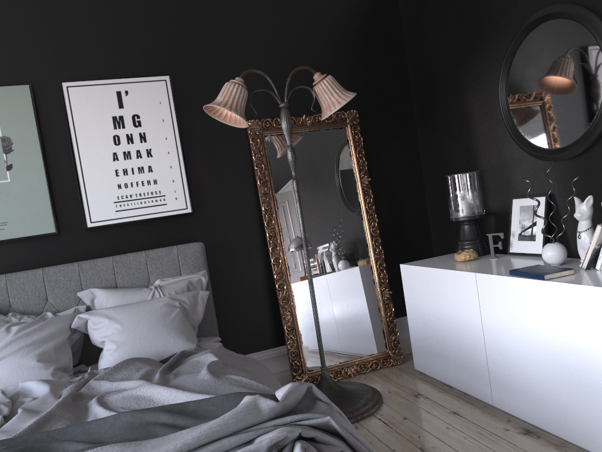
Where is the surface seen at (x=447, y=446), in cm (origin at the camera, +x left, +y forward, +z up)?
(-82, 292, -117)

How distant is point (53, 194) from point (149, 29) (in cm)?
143

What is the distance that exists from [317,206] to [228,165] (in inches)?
31.2

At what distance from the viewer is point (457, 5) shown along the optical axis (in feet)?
12.9

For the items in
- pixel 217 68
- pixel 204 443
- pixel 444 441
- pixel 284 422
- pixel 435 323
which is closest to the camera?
pixel 204 443

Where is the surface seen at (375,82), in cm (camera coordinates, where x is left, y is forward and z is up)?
(-65, 458, 136)

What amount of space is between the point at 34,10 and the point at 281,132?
197 cm

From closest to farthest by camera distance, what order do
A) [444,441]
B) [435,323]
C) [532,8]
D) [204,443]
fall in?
[204,443]
[444,441]
[532,8]
[435,323]

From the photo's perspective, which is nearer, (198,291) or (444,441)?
(444,441)

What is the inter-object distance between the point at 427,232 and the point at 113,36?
3062 mm

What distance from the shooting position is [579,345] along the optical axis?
2525mm

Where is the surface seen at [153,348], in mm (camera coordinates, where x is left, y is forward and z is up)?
(905, 3203, -685)

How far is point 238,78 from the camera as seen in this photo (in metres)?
3.49

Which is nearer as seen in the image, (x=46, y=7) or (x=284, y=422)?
(x=284, y=422)

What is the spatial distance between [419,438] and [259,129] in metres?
2.55

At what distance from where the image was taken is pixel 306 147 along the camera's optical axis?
4.33 meters

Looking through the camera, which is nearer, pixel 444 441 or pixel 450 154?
pixel 444 441

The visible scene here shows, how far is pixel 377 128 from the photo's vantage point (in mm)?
4592

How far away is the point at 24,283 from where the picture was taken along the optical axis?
3.56 meters

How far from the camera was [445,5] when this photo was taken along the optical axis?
4058 millimetres

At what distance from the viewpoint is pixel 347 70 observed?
4.50 metres

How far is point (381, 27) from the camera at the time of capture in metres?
4.60

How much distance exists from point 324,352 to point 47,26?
3208 millimetres
